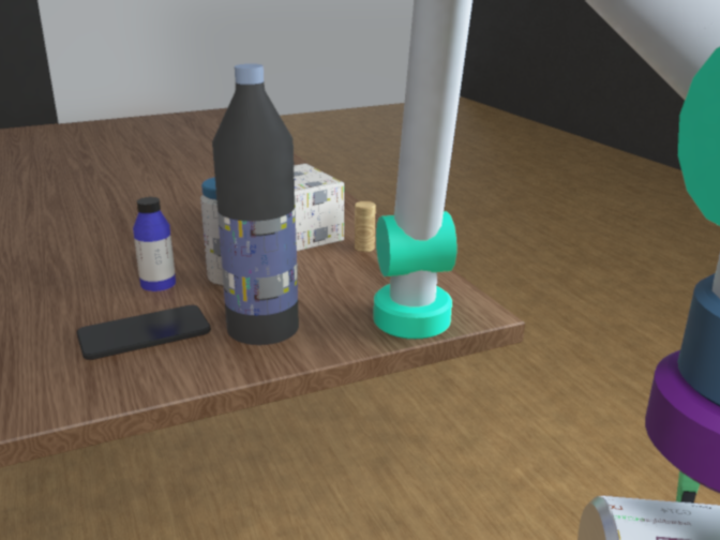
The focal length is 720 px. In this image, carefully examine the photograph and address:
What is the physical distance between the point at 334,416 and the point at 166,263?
1213mm

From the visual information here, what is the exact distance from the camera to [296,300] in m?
0.844

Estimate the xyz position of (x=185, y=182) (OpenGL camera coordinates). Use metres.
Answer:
(-0.340, 0.171, -1.382)

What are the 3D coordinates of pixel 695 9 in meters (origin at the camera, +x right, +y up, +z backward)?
(0.142, 0.111, -0.311)

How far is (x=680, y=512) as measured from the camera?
36.1cm

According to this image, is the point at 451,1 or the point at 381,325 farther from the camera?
the point at 381,325

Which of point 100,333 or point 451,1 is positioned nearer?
point 451,1

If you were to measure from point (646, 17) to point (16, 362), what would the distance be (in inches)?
28.51

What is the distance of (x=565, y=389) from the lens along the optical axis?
2.209 m

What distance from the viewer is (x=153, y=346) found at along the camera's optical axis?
82.6 centimetres

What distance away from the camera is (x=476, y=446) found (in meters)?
1.956

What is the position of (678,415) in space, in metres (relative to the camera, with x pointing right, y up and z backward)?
(0.135, -0.062, -0.311)

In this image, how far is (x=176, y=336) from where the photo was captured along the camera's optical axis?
83.3cm

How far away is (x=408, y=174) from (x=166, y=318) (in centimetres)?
34.8

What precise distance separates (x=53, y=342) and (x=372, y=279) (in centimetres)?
42.2

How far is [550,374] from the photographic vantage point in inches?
89.86

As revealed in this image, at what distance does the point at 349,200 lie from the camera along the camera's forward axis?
1.291m

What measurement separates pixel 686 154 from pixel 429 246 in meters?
0.515

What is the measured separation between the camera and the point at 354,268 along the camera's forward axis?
1.028 m

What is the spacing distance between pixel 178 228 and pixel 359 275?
34.5 centimetres
